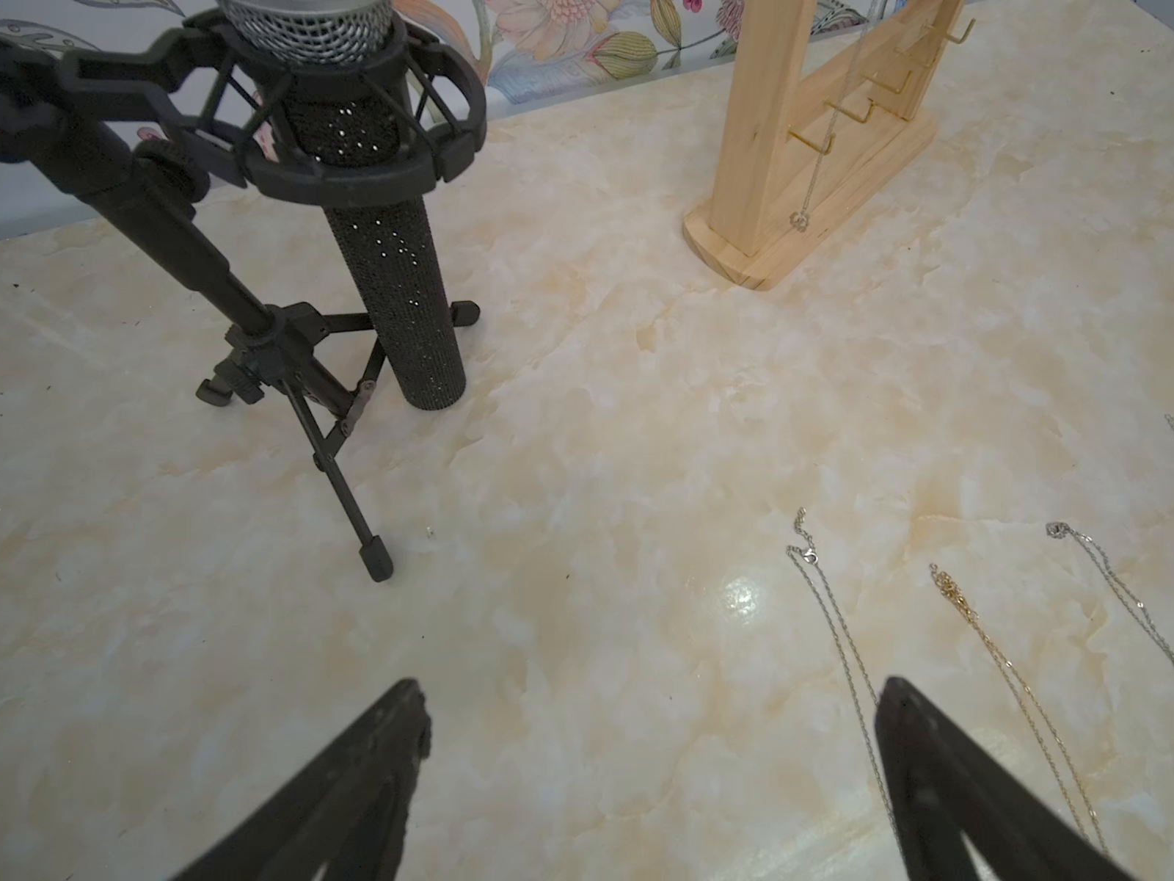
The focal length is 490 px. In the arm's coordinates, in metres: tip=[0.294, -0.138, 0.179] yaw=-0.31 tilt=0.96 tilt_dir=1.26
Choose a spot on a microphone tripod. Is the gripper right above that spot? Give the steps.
Microphone tripod: at (90, 86)
Where the gripper would land: (652, 710)
Offset right in the picture ≈ -0.160 m
Offset up in the picture ≈ 0.146 m
Picture right, in the arm's axes = (cos(yaw), sin(yaw)) = (cos(-0.31), sin(-0.31)) = (0.952, -0.305)
Picture up, in the arm's axes = (-sin(yaw), cos(yaw)) = (0.305, 0.952)
Move = offset right × picture right + offset up × picture up = -0.160 × (0.952, -0.305) + 0.146 × (0.305, 0.952) = (-0.108, 0.188) m
Goal = tip + move = (0.294, -0.138) + (-0.108, 0.188) = (0.186, 0.050) m
Length of the move = √((-0.108)² + 0.188²) = 0.217 m
Lined up (within 0.02 m)? 0.217 ≥ 0.02, so no
